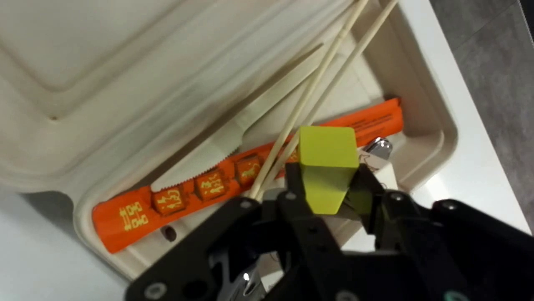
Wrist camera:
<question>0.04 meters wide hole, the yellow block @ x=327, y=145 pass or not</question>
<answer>Yes.</answer>
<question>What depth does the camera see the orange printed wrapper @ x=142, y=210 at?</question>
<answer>Close to 18.4 centimeters.</answer>
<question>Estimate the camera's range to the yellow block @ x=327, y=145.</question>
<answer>Depth: 16.2 centimeters.</answer>
